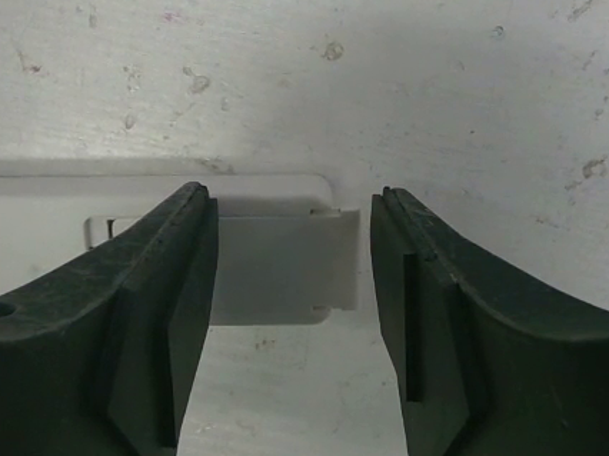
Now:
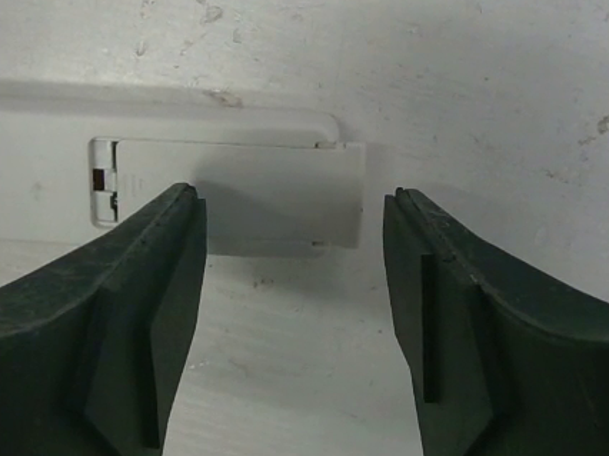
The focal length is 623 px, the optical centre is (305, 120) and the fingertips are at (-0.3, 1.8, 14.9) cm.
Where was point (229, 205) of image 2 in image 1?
[229, 275]
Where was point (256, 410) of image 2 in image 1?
out of view
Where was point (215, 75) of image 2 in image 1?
[205, 143]
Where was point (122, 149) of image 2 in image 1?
[118, 226]
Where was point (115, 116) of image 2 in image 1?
[108, 190]
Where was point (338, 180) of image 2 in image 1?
[334, 245]
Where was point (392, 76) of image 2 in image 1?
[380, 135]
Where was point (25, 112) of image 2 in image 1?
[17, 191]
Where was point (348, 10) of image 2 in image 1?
[333, 74]
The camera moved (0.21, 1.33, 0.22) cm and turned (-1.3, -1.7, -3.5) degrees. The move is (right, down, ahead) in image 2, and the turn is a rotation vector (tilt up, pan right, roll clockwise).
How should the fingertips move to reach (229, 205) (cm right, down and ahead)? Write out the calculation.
Match in image 1: (229, 275)
Lens distortion: small
Corrected for the turn = (229, 275) rotated by (1.3, 1.7, 3.5) degrees = (239, 255)
Parallax in y = 255 - 205 = 50 px
Pixels from centre = 255 - 120 = 135 px
Depth = (focal length · move down - pixels from centre · move ahead) / parallax = (623 · 1.33 - 135 · 0.22) / 50 = (828.59 - 29.7) / 50 = 798.89 / 50 = 16.0 cm
Right of the camera = (x - centre x) · depth / focal length = (229 - 305) · 16.0 / 623 = -2.0 cm
Down from the camera = (y - centre y) · depth / focal length = (205 - 120) · 16.0 / 623 = 2.2 cm
From the fingertips = (right, down, depth) - fingertips = (-2.0, 2.2, 16.0) - (-0.3, 1.8, 14.9) = (-1.7, 0.4, 1.1) cm
If I closed now, would that point be between the fingertips? maybe
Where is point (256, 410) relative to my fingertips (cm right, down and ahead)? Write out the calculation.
Match in image 1: out of view, so can't triangulate
Estimated depth ≈ 18.9 cm
Right of the camera = (x - centre x) · depth / focal length = (256 - 305) · 18.9 / 623 = -1.5 cm
Down from the camera = (y - centre y) · depth / focal length = (410 - 120) · 18.9 / 623 = 8.8 cm
From the fingertips = (right, down, depth) - fingertips = (-1.5, 8.8, 18.9) - (-0.3, 1.8, 14.9) = (-1.2, 7.0, 4.0) cm
If I closed now, would that point be between the fingertips? no
